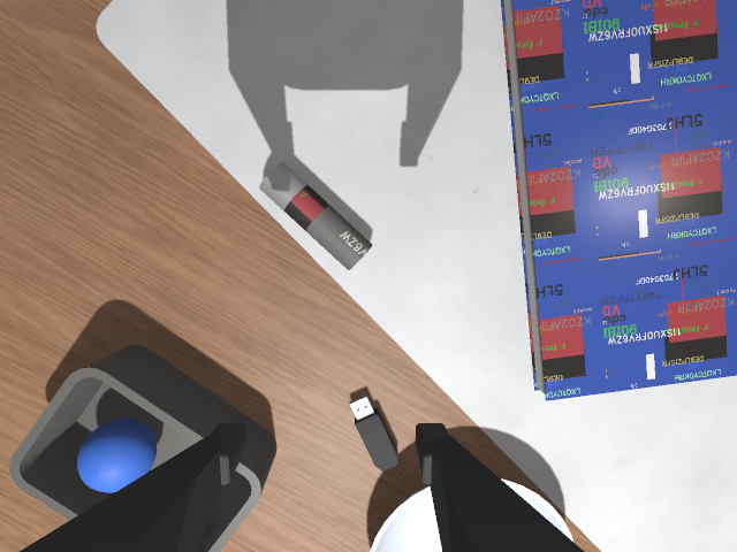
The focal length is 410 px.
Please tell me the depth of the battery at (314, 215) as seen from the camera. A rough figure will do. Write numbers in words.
twenty-three centimetres
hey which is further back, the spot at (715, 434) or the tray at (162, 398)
the spot at (715, 434)
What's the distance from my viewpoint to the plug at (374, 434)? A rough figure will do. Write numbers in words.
twenty-six centimetres
